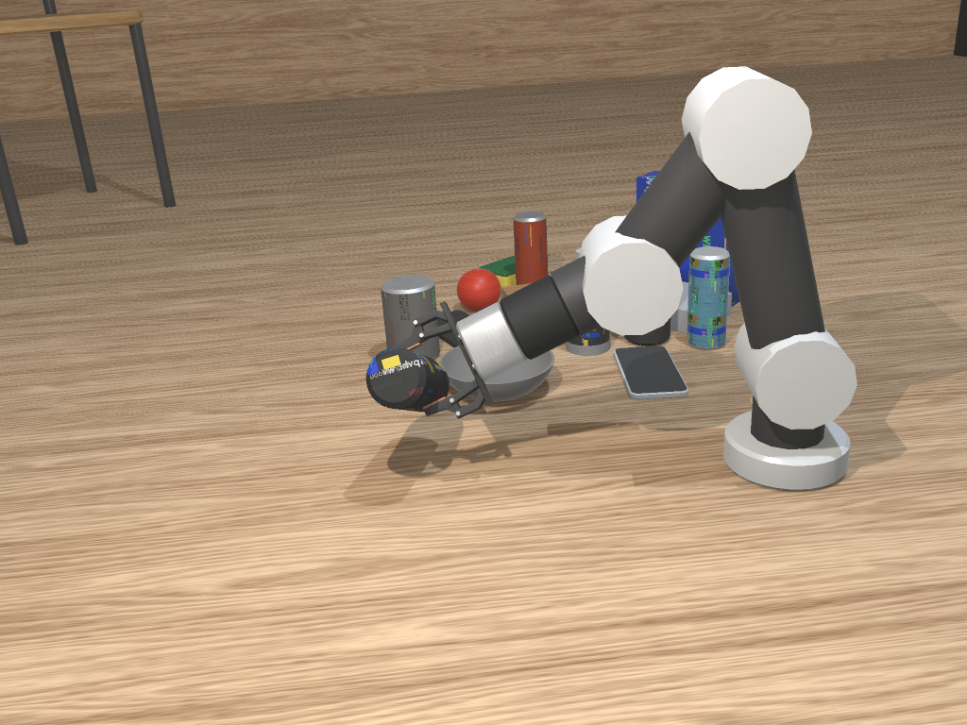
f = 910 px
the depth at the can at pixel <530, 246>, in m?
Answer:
About 1.45 meters from the camera.
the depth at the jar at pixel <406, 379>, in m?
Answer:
About 0.88 meters from the camera.
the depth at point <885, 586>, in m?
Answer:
About 0.77 meters from the camera.
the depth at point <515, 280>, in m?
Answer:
About 1.52 meters from the camera.
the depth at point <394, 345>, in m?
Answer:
About 1.26 meters from the camera.
